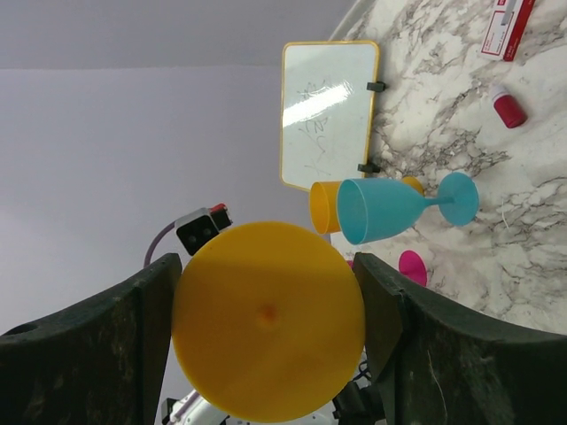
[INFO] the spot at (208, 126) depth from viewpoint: 892 mm
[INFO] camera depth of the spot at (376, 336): 113 mm
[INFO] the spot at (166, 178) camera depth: 861 mm
